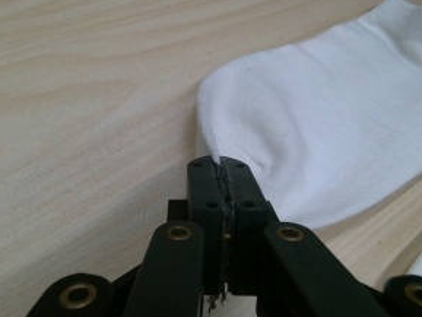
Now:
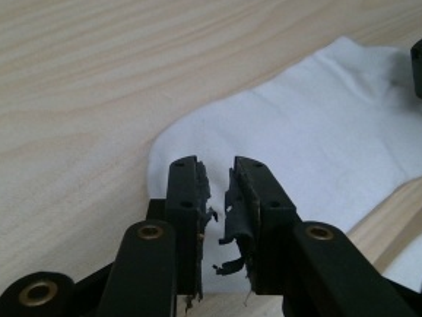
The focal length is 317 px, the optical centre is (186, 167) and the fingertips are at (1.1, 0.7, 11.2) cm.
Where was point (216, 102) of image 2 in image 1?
[261, 53]
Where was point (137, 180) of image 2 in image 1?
[179, 131]
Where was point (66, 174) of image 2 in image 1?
[104, 121]
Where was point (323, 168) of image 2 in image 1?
[368, 128]
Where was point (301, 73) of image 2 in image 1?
[347, 32]
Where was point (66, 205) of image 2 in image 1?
[104, 151]
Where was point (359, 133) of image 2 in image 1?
[407, 97]
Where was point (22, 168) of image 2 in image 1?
[58, 112]
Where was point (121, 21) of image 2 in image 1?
out of view
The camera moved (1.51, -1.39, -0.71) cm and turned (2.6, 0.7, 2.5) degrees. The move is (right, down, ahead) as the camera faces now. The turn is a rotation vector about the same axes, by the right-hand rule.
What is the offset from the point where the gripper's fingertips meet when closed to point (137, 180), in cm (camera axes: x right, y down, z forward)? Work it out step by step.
Same point in image 1: (179, 131)
Lens distortion: small
With the camera's turn undone = (179, 131) rotated by (-2.6, -0.7, -2.5) degrees = (174, 146)
Shift in x = 174 - 137 = 37 px
Pixels from centre = 174 - 186 = -12 px
Depth = (focal length · move right - pixels from centre · move ahead) / shift = (317 · 1.51 - (-12) · (-0.71)) / 37 = (478.67 - 8.52) / 37 = 470.15 / 37 = 12.7 cm
Right of the camera = (x - centre x) · depth / focal length = (137 - 186) · 12.7 / 317 = -2.0 cm
Down from the camera = (y - centre y) · depth / focal length = (180 - 167) · 12.7 / 317 = 0.5 cm
Offset = (right, down, depth) - fingertips = (-2.0, 0.5, 12.7) - (1.1, 0.7, 11.2) = (-3.1, -0.2, 1.5) cm
Between the fingers? maybe
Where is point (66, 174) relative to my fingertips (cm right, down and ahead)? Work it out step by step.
Same point in image 1: (104, 121)
Lens distortion: small
With the camera's turn undone = (104, 121) rotated by (-2.6, -0.7, -2.5) degrees = (99, 139)
Shift in y = 139 - 174 = -35 px
Pixels from centre = 139 - 167 = -28 px
Depth = (focal length · move down - pixels from centre · move ahead) / shift = (317 · (-1.39) - (-28) · (-0.71)) / (-35) = (-440.63 - 19.88) / (-35) = -460.51 / (-35) = 13.2 cm
Right of the camera = (x - centre x) · depth / focal length = (66 - 186) · 13.2 / 317 = -5.0 cm
Down from the camera = (y - centre y) · depth / focal length = (174 - 167) · 13.2 / 317 = 0.3 cm
Offset = (right, down, depth) - fingertips = (-5.0, 0.3, 13.2) - (1.1, 0.7, 11.2) = (-6.1, -0.4, 2.0) cm
Between the fingers? no
